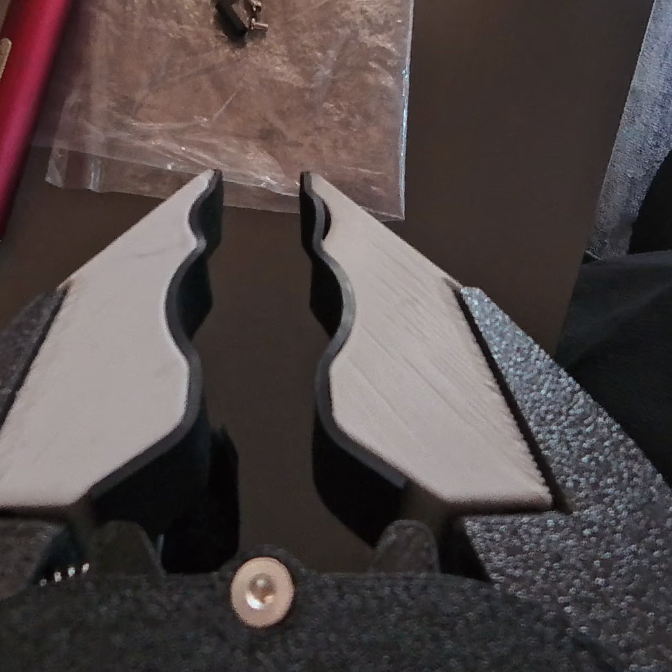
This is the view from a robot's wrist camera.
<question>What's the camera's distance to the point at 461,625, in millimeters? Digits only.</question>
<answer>57</answer>
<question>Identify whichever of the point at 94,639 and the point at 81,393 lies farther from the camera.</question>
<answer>point at 81,393</answer>
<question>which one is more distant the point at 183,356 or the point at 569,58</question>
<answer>point at 569,58</answer>
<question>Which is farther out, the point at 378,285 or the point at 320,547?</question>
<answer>point at 320,547</answer>
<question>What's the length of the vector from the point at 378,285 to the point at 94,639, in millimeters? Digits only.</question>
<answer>64</answer>
